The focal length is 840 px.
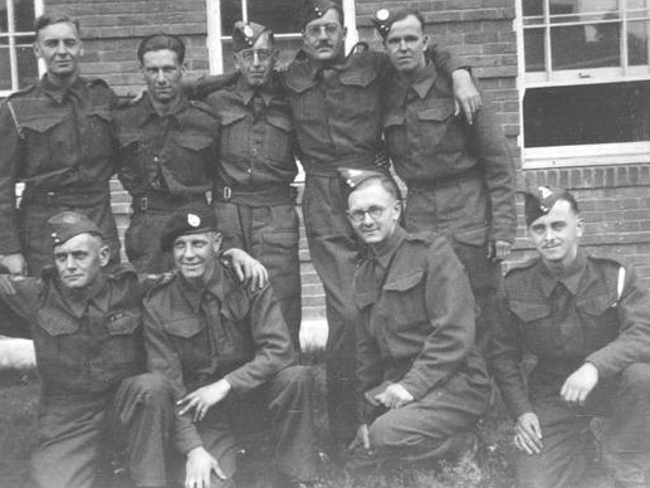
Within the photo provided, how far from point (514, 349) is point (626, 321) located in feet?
1.62

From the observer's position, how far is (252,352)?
12.5 feet

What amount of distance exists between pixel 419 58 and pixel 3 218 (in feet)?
6.97

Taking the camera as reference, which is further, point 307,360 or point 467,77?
point 307,360

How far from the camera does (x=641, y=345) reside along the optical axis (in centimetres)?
352

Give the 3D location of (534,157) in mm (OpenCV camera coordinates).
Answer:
(1541, -632, 6237)

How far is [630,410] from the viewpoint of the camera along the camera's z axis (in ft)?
11.4

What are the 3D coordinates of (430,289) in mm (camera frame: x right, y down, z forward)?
(443, 193, 3559)

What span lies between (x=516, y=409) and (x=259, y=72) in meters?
1.96

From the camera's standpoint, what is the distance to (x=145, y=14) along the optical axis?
581 cm

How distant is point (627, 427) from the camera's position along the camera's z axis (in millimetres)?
3483

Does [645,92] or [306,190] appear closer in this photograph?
[306,190]

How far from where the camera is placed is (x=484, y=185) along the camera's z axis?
13.4 feet

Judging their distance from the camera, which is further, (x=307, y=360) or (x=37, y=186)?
(x=307, y=360)

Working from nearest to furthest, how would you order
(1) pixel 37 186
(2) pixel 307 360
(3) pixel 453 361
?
(3) pixel 453 361
(1) pixel 37 186
(2) pixel 307 360

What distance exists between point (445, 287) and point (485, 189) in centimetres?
75

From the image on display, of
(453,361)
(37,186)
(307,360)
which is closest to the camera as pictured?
(453,361)

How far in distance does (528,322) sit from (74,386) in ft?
6.68

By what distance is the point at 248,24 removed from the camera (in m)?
4.04

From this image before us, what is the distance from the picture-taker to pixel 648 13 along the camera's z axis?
20.2 ft

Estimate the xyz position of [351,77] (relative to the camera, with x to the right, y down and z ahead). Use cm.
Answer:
(13, -81, 408)

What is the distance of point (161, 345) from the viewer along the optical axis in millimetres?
3651

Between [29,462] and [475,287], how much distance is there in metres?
2.31
